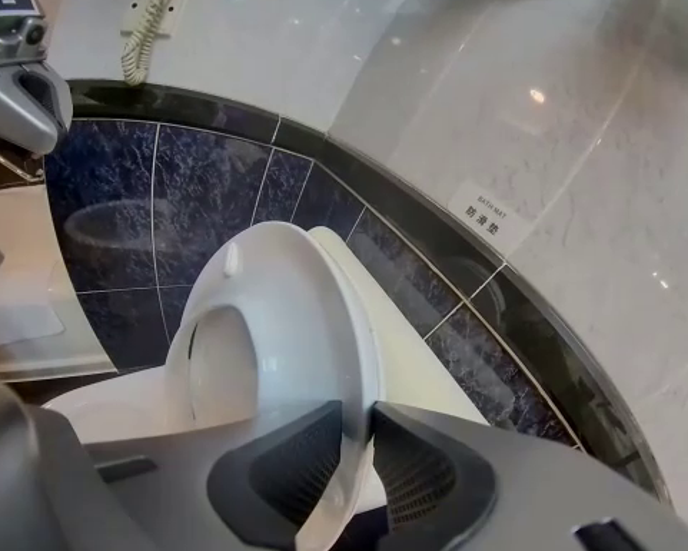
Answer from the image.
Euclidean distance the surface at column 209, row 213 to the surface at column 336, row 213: 29.6 cm
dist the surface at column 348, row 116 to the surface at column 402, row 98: 14.1 cm
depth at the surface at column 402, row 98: 30.4 cm
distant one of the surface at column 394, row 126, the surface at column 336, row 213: The surface at column 336, row 213
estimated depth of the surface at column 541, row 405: 16.2 cm
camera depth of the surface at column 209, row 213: 45.6 cm
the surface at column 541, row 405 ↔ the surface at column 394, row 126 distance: 44.9 cm
